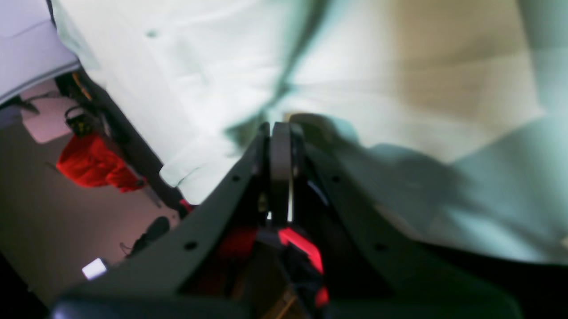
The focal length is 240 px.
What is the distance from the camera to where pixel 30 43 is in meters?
0.428

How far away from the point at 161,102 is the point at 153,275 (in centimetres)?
26.1

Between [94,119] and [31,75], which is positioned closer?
[31,75]

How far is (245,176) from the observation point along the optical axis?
0.085m

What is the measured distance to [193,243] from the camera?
0.060 meters

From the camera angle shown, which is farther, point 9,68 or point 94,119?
point 94,119

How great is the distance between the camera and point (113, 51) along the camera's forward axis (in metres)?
0.277

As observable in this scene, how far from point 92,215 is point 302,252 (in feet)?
9.977

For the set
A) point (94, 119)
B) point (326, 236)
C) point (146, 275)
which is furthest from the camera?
point (94, 119)

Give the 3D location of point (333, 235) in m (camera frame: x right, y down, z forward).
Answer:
(0.015, 0.023, 0.074)

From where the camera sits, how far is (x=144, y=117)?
1.178 ft

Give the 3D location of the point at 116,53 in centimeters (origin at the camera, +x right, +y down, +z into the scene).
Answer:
(-18.9, -12.0, 27.4)

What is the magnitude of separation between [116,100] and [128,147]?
14.28 inches

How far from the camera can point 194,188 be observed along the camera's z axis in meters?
0.402

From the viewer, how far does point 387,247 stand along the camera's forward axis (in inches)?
2.31

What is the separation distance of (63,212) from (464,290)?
3258mm

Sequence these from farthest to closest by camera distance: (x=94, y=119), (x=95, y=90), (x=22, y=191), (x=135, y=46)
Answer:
(x=22, y=191), (x=94, y=119), (x=95, y=90), (x=135, y=46)

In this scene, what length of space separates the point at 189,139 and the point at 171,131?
0.138 ft

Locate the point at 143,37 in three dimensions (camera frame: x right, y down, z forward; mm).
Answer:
(-119, -103, 206)

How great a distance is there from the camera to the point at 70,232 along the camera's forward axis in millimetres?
2412

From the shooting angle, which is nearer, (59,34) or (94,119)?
(59,34)

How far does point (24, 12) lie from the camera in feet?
1.386

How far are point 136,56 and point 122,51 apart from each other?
1.27 inches
